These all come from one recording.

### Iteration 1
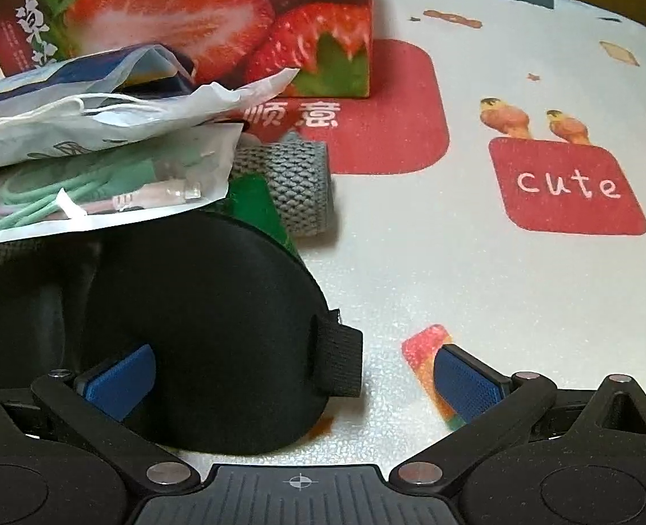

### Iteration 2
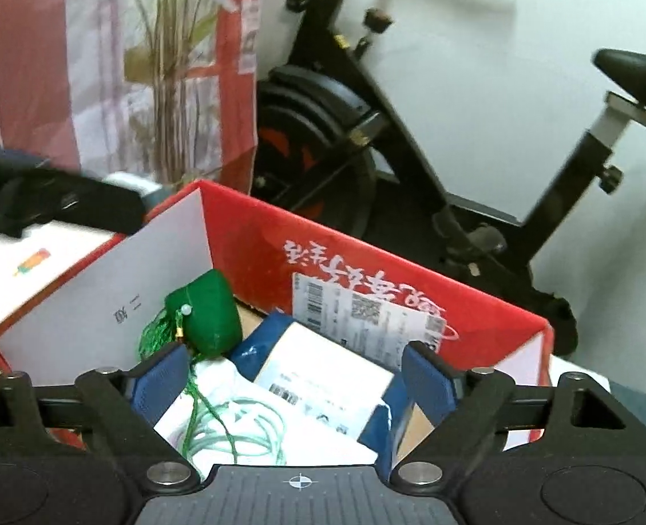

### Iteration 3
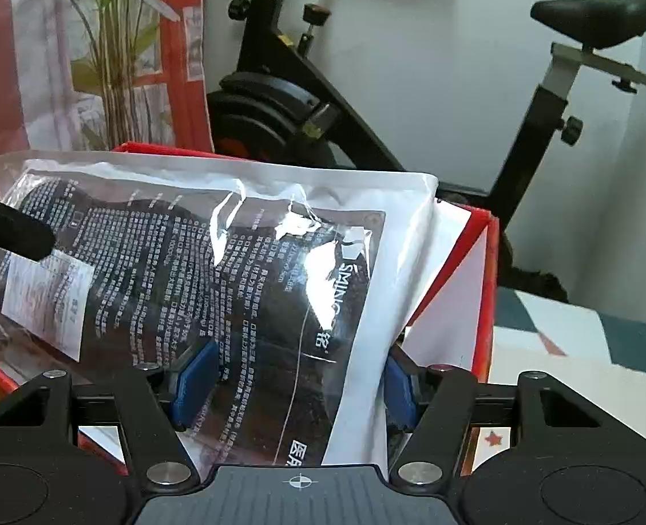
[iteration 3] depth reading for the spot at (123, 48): 22.4 inches.
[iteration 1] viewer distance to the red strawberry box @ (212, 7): 9.0 inches.
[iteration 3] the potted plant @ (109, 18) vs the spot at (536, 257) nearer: The potted plant @ (109, 18).
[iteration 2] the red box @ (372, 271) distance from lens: 12.4 inches.
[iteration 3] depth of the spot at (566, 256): 41.1 inches.
